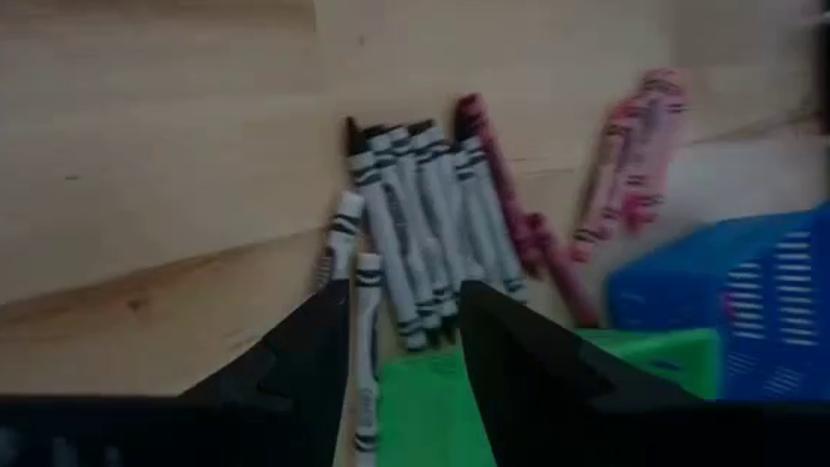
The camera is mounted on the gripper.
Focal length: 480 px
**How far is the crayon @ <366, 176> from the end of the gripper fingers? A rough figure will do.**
Close to 3 inches.

